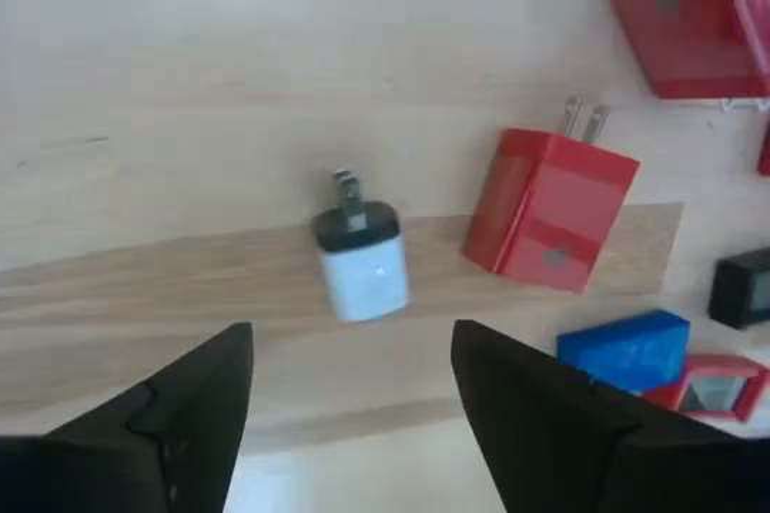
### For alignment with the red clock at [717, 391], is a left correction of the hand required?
No

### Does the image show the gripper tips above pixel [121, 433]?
Yes

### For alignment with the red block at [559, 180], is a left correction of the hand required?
No

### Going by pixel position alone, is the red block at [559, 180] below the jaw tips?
No

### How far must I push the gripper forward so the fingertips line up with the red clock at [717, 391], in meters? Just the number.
0.116

